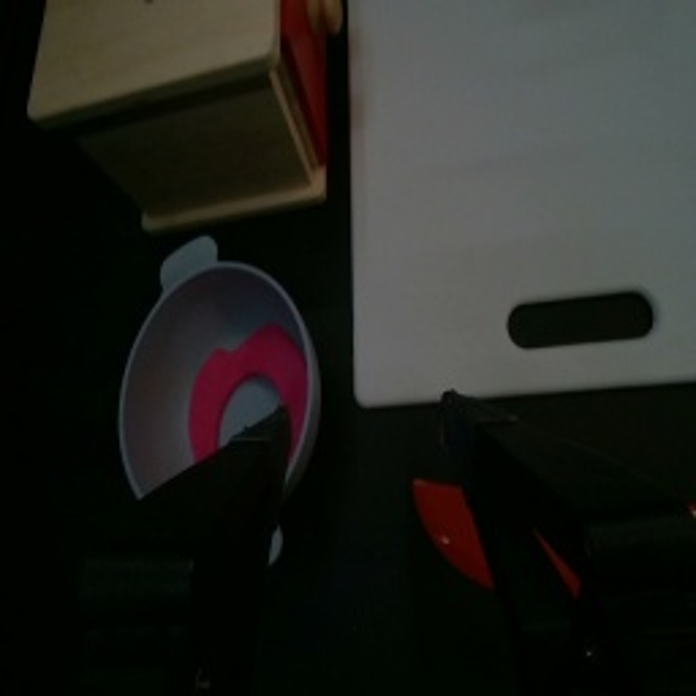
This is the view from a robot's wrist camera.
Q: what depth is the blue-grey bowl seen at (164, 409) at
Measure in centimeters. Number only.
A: 28.3
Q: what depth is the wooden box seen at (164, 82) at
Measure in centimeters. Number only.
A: 23.3
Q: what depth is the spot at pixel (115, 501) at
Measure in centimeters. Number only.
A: 30.6
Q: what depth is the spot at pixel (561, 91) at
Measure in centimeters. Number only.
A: 29.6
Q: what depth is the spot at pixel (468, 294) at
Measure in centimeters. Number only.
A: 27.9
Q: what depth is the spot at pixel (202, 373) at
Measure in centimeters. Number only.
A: 29.7
